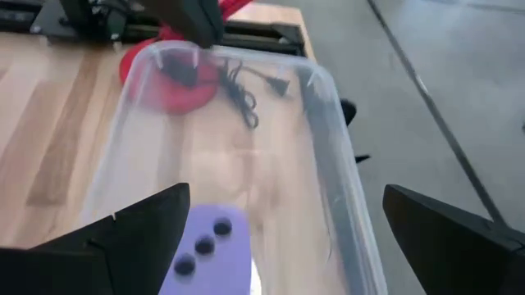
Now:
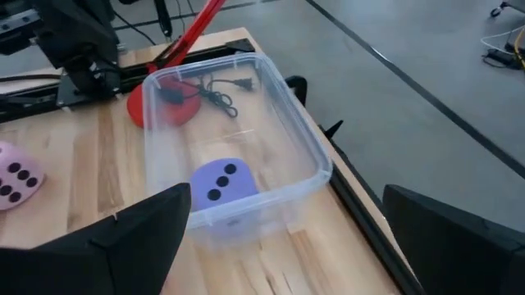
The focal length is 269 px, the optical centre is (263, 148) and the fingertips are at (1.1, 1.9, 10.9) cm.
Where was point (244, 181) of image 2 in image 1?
[235, 248]
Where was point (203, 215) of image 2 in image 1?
out of view
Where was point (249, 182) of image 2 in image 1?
[243, 250]
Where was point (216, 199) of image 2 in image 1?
[187, 274]
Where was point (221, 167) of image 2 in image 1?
[209, 217]
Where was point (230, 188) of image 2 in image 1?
[212, 263]
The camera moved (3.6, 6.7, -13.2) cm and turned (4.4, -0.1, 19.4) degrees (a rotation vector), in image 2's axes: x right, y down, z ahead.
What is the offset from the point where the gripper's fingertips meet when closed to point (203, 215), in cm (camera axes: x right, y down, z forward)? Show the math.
Same point in image 1: out of view, so can't triangulate
Estimated depth ~ 25.0 cm
Right of the camera = (x - centre x) * depth / focal length = (203 - 263) * 25.0 / 269 = -5.6 cm
Down from the camera = (y - centre y) * depth / focal length = (215 - 148) * 25.0 / 269 = 6.2 cm
Offset = (right, down, depth) - fingertips = (-5.6, 6.2, 25.0) - (1.1, 1.9, 10.9) = (-6.7, 4.3, 14.1) cm
Between the fingers? no
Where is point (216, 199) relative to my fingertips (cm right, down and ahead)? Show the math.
Same point in image 1: (187, 274)
Lens distortion: small
Without the rotation = (187, 274) rotated by (-4.4, 0.1, -19.4) degrees = (236, 319)
Shift in y = 319 - 199 = 120 px
Pixels from centre = 319 - 148 = 171 px
Depth = (focal length * move down - pixels from centre * move ahead) / shift = (269 * 6.7 - 171 * (-13.2)) / 120 = (1802.3 - (-2257.2)) / 120 = 4059.5 / 120 = 33.8 cm
Right of the camera = (x - centre x) * depth / focal length = (216 - 263) * 33.8 / 269 = -5.9 cm
Down from the camera = (y - centre y) * depth / focal length = (199 - 148) * 33.8 / 269 = 6.4 cm
Offset = (right, down, depth) - fingertips = (-5.9, 6.4, 33.8) - (1.1, 1.9, 10.9) = (-7.0, 4.5, 22.9) cm
Between the fingers? no
